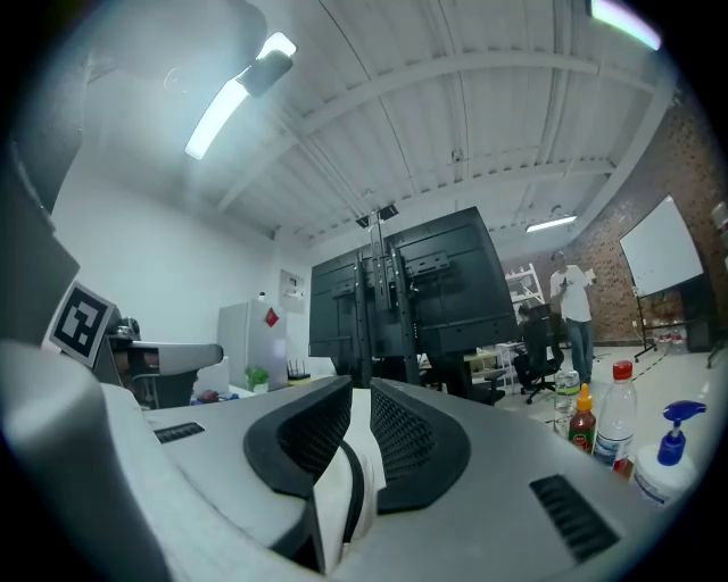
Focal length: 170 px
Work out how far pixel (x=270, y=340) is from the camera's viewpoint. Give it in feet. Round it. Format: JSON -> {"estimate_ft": 5}
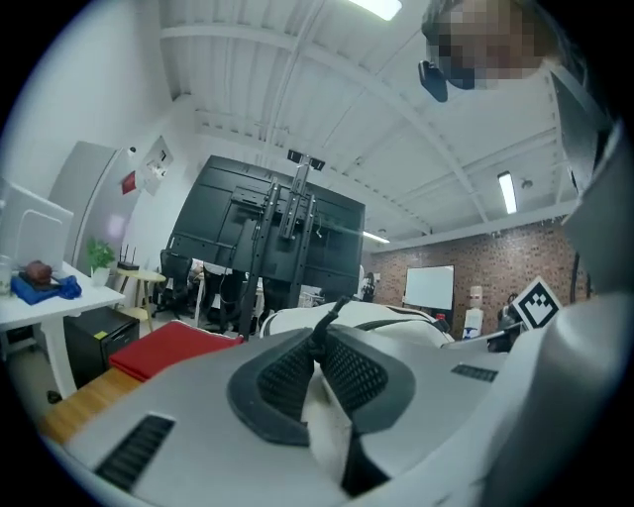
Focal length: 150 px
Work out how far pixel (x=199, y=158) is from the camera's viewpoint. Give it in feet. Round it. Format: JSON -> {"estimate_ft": 7}
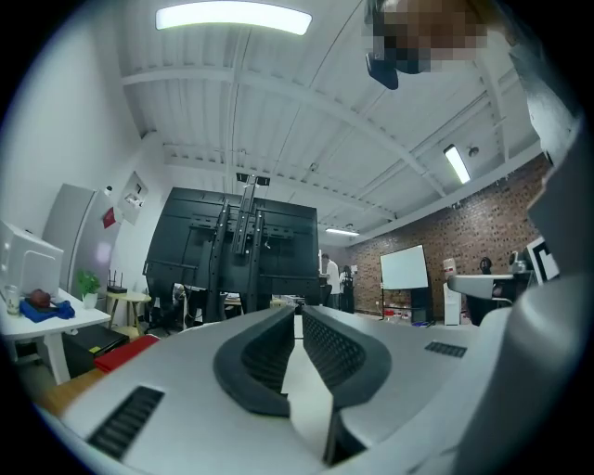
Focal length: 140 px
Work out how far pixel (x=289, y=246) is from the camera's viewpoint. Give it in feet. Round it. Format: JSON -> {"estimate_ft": 3}
